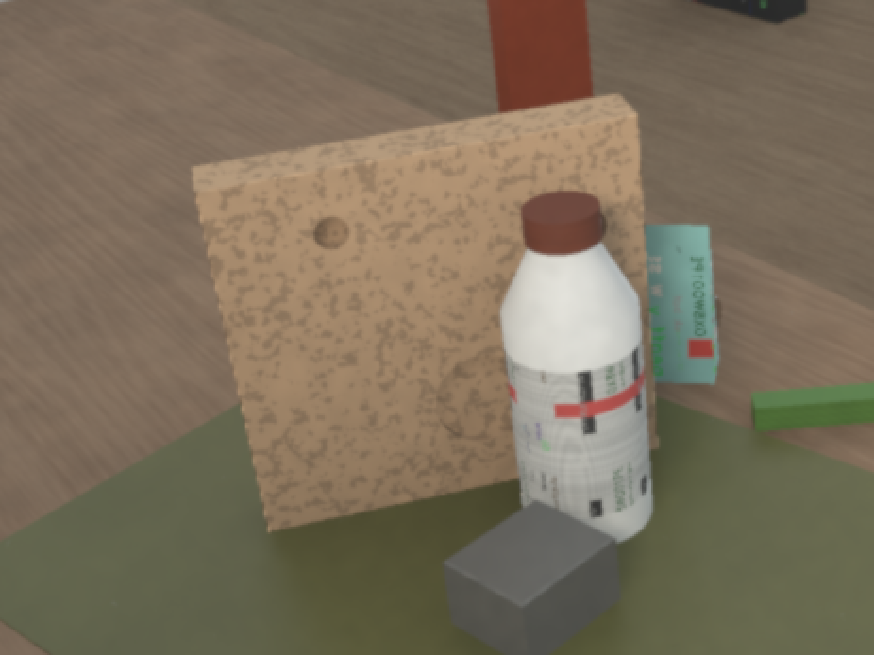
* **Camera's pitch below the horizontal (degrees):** 28
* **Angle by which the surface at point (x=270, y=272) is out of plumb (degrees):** 0
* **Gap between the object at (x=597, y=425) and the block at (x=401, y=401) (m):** 0.005
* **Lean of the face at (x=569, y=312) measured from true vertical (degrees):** 27
